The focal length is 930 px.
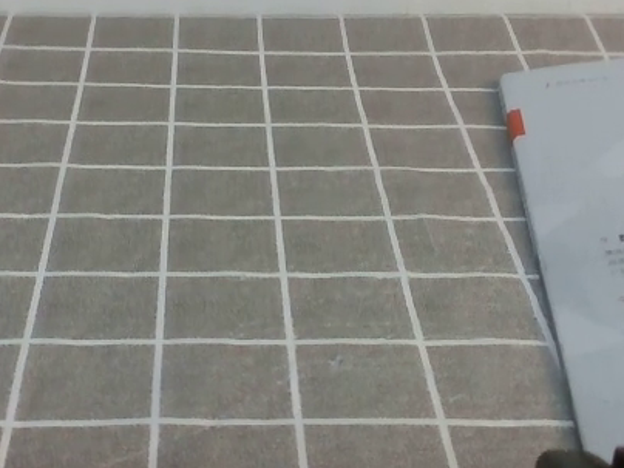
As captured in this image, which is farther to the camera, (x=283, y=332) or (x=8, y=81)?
(x=8, y=81)

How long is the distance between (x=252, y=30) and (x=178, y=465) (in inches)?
13.52

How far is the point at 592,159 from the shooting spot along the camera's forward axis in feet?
1.509

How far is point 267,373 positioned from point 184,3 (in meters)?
0.321

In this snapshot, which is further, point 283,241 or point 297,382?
point 283,241

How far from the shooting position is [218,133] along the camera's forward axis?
1.577ft

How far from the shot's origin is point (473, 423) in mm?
332

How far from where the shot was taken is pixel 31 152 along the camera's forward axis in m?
0.455

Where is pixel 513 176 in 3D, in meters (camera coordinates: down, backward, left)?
(-0.028, -0.467, -0.098)

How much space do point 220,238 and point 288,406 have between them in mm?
103

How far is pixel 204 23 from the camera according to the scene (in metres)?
0.585

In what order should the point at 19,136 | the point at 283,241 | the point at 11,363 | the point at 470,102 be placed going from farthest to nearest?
1. the point at 470,102
2. the point at 19,136
3. the point at 283,241
4. the point at 11,363

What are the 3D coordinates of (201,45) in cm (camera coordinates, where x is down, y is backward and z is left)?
(-11.3, -56.1, 6.6)

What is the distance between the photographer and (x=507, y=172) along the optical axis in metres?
0.469

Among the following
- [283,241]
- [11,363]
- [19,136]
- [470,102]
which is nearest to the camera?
[11,363]

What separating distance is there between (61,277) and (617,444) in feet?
0.726

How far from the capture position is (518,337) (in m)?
0.371

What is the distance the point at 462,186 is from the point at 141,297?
0.170 m

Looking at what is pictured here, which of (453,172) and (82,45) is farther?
(82,45)

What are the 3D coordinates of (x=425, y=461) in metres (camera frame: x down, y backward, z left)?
(0.077, -0.317, -0.038)

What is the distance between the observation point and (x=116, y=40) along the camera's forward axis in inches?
21.97

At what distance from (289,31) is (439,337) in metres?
0.280

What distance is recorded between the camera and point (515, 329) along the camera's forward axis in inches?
14.73
